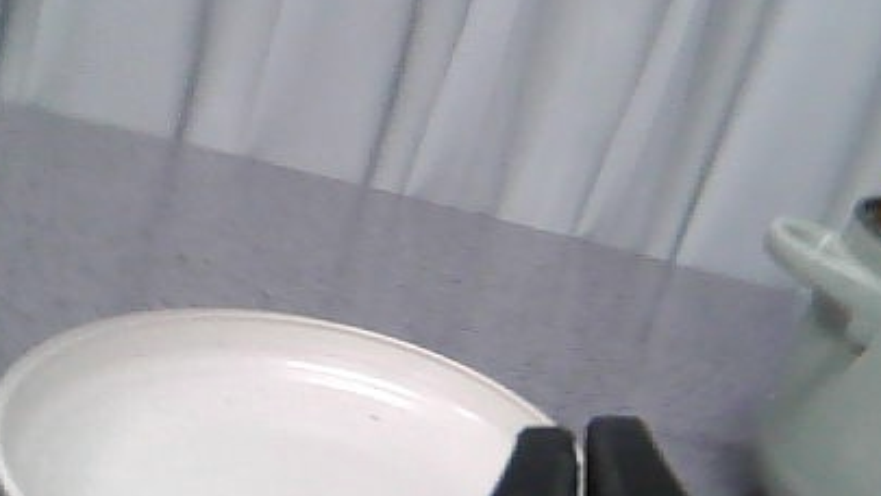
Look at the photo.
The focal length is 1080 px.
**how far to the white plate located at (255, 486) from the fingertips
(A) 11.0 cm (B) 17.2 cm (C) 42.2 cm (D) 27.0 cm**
D

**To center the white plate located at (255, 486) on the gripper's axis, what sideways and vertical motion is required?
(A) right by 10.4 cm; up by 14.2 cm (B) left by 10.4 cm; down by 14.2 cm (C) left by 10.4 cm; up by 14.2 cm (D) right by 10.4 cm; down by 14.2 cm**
B

